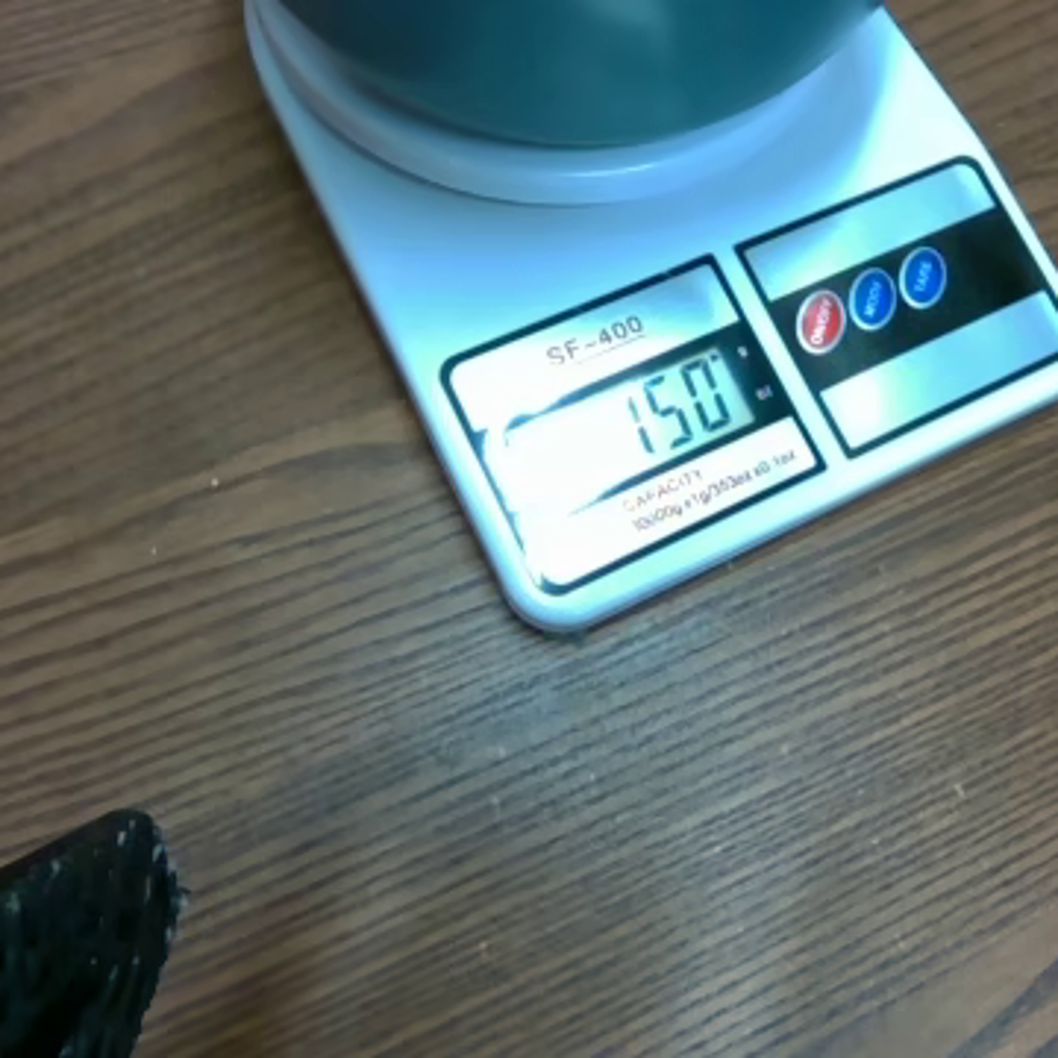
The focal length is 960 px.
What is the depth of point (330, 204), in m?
0.214
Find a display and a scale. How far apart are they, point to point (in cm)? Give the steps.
Display: at (648, 421), depth ≈ 20.6 cm
Scale: at (718, 318), depth ≈ 21.4 cm
Difference in the image plane ≈ 2.9 cm
Depth difference = 21.4 - 20.6 = 0.8 cm
Total distance = sqrt(difference in the image plane^2 + depth difference^2) = sqrt(2.9^2 + 0.8^2) = 3.0 cm
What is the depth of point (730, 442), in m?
0.208
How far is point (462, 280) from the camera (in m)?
0.209
